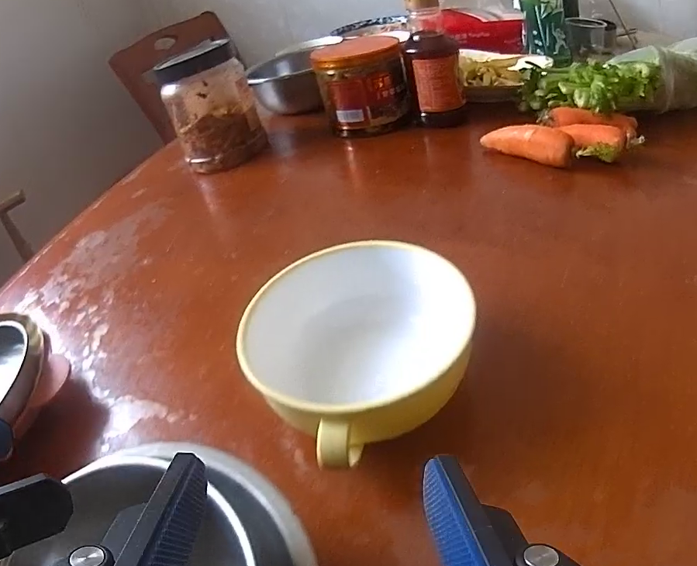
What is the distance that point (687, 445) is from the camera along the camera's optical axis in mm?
179

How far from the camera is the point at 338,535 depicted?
0.187 metres

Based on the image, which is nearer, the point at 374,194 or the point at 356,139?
the point at 374,194

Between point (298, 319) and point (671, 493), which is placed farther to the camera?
point (298, 319)

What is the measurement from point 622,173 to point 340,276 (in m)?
0.284

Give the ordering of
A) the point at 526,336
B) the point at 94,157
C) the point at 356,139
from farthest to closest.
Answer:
the point at 94,157
the point at 356,139
the point at 526,336

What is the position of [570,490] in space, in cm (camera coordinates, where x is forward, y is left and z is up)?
(18.0, -9.9, -8.8)

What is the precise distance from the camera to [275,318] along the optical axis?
0.820 feet

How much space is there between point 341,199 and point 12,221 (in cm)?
105.4

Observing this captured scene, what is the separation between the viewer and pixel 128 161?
1356 millimetres

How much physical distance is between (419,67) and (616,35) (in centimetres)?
47.9

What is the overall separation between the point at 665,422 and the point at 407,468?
0.134m

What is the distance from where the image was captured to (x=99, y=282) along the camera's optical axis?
39.6 cm

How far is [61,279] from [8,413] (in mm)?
228

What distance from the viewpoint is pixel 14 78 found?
943mm

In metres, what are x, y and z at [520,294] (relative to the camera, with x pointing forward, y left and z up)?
(0.280, -0.105, -0.005)

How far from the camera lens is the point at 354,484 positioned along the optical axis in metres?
0.205

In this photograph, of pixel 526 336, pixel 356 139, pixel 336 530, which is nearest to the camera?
pixel 336 530

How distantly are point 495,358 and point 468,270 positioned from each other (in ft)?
0.250

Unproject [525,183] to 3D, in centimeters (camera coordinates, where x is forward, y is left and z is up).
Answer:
(37.7, -14.8, 8.6)

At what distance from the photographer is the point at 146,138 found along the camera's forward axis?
4.617 ft

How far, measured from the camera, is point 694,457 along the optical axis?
17.3 cm

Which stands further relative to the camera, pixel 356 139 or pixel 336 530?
pixel 356 139
